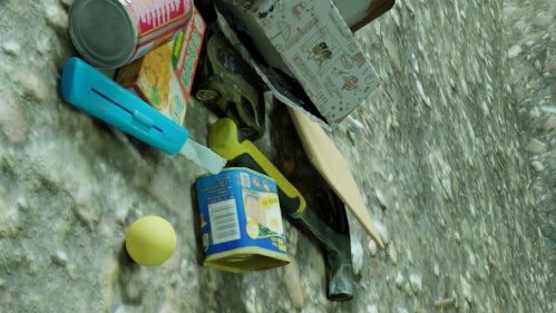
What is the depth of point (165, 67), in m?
0.910
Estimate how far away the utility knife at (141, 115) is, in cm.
84.8
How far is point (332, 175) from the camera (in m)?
1.208
